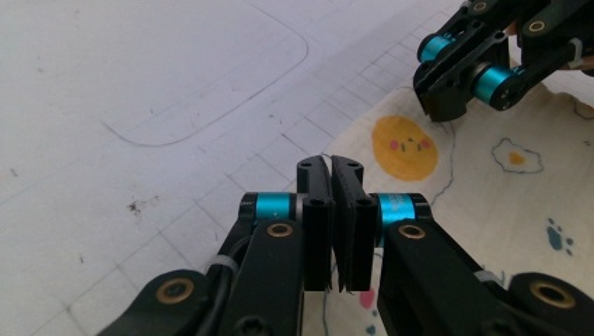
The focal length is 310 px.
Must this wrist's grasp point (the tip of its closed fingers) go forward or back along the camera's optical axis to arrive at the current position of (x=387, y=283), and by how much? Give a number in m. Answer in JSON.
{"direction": "back", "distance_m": 0.044}

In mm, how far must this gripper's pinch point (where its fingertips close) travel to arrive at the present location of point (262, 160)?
53

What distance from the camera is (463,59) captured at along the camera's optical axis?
0.134 metres

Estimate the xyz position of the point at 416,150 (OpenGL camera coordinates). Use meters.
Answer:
(0.069, 0.010, -0.175)

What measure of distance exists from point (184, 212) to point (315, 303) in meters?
0.069

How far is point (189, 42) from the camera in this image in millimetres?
204

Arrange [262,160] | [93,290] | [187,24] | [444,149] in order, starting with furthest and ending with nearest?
[187,24] → [444,149] → [262,160] → [93,290]

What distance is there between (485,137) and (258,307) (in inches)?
7.61

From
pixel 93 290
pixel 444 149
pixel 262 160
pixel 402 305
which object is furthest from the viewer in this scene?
pixel 444 149

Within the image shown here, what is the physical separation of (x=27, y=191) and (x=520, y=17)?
234mm

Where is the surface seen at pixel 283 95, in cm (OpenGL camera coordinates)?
(-0.8, 4.4, -18.6)

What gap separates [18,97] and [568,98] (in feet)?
1.107

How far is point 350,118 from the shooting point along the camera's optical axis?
183 millimetres

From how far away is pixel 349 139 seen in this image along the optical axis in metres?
0.174

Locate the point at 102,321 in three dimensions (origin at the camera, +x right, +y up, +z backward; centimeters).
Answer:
(-7.0, -5.5, -10.9)

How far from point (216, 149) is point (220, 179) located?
19mm

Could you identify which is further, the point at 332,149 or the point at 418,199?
the point at 332,149

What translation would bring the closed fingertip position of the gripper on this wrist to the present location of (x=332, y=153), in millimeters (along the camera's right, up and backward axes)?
(10, 16, -52)

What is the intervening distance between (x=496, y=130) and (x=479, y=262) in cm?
9.7

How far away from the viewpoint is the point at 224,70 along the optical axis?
0.631ft

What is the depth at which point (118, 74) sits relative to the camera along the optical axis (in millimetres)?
179

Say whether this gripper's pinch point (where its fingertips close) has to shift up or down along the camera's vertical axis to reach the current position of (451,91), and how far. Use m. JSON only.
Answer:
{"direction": "up", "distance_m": 0.041}

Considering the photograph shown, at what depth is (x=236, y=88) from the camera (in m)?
0.185

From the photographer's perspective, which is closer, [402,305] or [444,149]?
[402,305]

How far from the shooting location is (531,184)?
17.3 centimetres

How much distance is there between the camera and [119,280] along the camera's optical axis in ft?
0.384

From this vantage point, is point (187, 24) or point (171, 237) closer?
point (171, 237)
